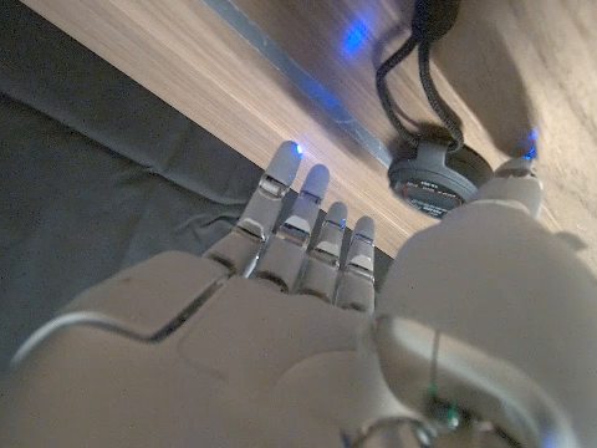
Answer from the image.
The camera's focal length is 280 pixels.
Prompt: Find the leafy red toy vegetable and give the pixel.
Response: not in frame

Prompt: how far apart point x=40, y=65 and point x=233, y=142
(in centimetres)
Response: 19.5

Prompt: What's the depth of point x=585, y=18 in this frame (centimetres)?
Response: 6.2

Prompt: Can the camera see the stopwatch right now?
Response: yes

